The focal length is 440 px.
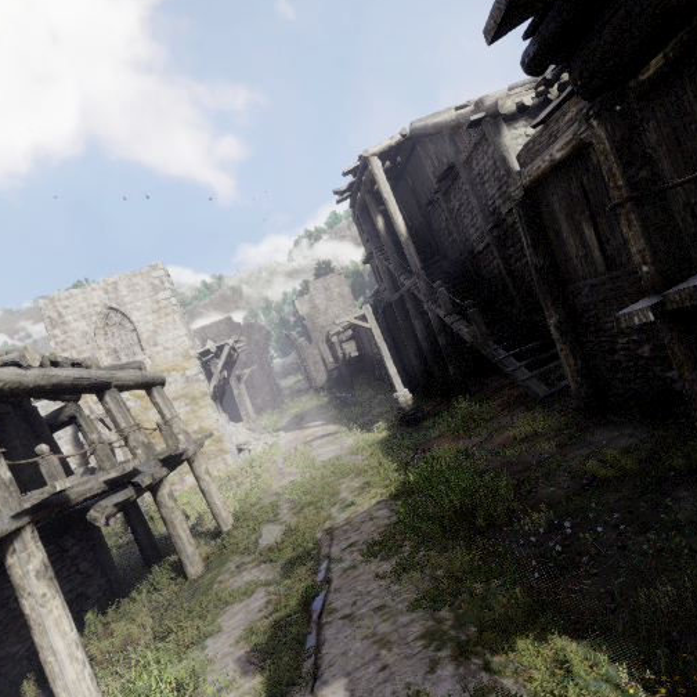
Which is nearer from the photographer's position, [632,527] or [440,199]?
[632,527]

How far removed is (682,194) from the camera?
5789 millimetres

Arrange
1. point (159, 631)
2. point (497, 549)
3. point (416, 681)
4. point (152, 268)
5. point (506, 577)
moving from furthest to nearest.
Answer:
point (152, 268) → point (159, 631) → point (497, 549) → point (506, 577) → point (416, 681)

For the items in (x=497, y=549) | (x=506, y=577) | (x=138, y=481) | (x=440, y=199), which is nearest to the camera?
(x=506, y=577)

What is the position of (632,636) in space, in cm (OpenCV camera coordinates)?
(220, 222, 362)

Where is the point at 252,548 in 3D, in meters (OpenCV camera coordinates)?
(-1.97, 4.03, 9.23)

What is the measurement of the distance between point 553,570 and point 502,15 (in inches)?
202

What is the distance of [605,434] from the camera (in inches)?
310

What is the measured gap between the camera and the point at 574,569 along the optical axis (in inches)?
187

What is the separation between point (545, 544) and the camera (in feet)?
17.8

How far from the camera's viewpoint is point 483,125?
1292 centimetres

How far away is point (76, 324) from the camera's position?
21422 mm

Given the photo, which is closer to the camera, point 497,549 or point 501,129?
point 497,549

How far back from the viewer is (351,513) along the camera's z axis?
29.9 feet

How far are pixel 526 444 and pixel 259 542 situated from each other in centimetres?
568

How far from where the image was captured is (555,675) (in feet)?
11.2

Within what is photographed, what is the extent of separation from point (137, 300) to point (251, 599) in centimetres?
1877

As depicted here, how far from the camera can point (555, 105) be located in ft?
25.4

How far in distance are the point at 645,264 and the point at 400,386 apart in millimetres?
13298

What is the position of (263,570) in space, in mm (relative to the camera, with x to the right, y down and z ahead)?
(-1496, 3848, 7952)

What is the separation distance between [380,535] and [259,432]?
2270 centimetres

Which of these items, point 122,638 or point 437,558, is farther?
point 122,638

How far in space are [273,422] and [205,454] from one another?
1410 cm
